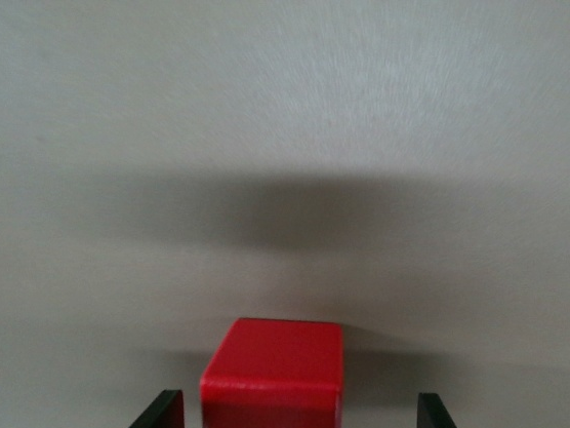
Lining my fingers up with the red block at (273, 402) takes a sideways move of 0.008 metres to the left.
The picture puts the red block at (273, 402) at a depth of 0.132 metres.
